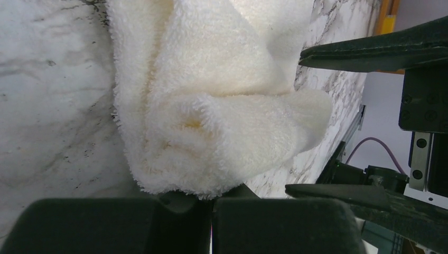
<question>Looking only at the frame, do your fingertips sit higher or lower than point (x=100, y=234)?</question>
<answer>higher</answer>
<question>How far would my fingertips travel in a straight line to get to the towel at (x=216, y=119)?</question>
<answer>7.0 centimetres</answer>
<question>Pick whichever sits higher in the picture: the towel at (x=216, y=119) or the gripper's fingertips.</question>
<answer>the towel at (x=216, y=119)</answer>
